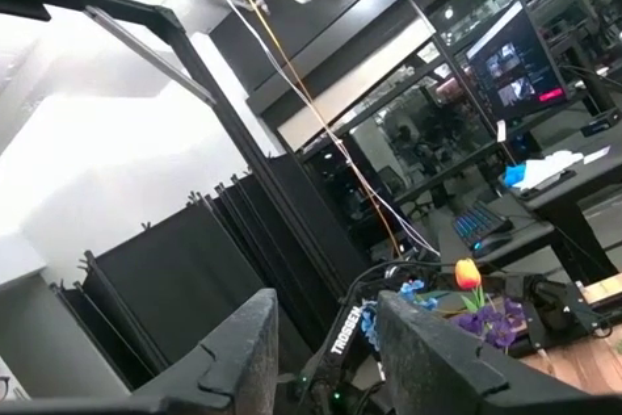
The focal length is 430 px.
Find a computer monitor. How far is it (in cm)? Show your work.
Pixel: (522, 87)
Edge pixels: (491, 27), (533, 112)
Size in the image = sqrt((533 - 491)^2 + (112 - 27)^2) = 95 px
Physical size: about 30.2 cm
Distance = focal length * physical size / size in the image = 430 * 30.2 / 95 = 136.7 cm
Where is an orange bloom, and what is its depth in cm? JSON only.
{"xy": [466, 273], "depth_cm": 64.5}
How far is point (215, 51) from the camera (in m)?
3.817
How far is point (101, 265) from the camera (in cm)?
243.8
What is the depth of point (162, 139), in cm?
352.3
